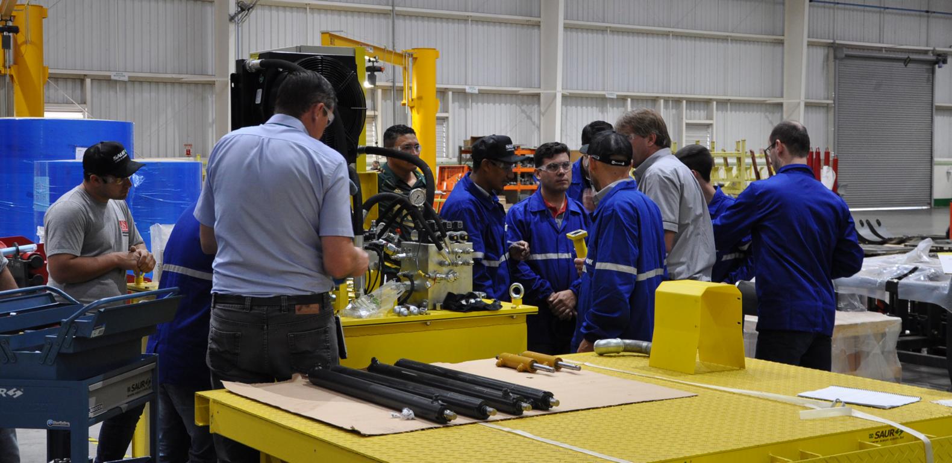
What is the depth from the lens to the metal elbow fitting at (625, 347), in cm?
282.8
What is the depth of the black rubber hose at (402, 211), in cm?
352.0
